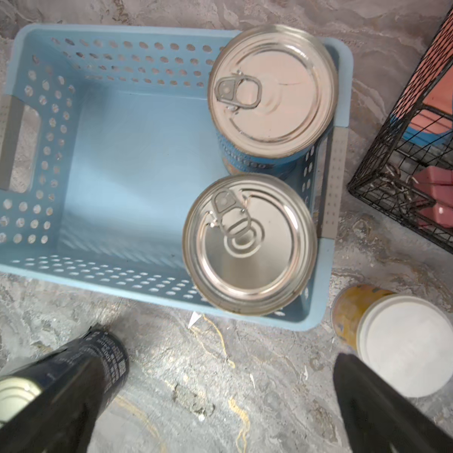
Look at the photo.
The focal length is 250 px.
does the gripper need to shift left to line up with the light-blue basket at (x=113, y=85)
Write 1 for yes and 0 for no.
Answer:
1
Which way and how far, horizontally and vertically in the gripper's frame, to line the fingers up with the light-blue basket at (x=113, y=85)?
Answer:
0.135 m left and 0.090 m up
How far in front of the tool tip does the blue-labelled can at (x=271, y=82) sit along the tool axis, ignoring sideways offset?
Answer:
0.134 m
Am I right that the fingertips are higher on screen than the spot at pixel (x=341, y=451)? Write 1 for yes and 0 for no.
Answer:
1
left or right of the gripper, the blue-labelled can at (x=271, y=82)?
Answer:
right
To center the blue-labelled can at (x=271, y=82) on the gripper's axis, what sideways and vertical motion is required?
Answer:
0.031 m right and 0.091 m up
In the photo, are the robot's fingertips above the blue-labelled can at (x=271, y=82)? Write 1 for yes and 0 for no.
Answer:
0
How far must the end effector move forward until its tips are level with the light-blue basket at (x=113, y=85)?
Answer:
0.278 m
